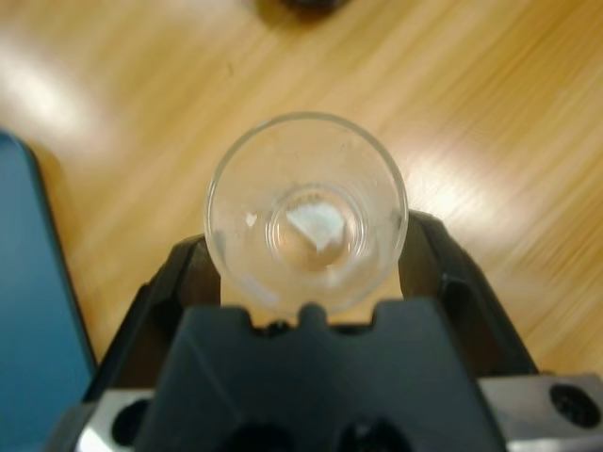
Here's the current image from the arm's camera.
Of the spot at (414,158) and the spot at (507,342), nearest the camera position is the spot at (507,342).
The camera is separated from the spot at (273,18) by 0.191 metres.
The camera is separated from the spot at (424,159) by 0.190 metres.
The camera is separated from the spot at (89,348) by 0.201 metres.
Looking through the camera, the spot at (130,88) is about 0.198 metres away.
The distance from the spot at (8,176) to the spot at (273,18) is 0.228 metres.
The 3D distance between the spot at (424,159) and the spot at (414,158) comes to 0.007 metres.
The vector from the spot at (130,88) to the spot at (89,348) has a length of 0.190 metres.
